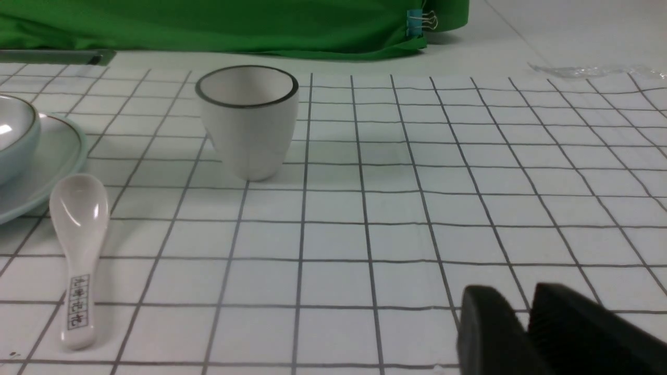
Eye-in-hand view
**i need the depth for pixel (510,52)**
635 mm

**Between pixel (499,284) and pixel (260,67), what's closest to the camera?**
Pixel (499,284)

**how far away is pixel (572,219) from the camera in this shot**
363 mm

**What depth would a depth sensor at the camera report for pixel (298,245)?**
332 mm

**Tell me how far into the scene pixel (486,74) sits, measured from the camera.**
578 mm

**Where along the depth axis is pixel (203,192), counting from the camera?**
378 mm

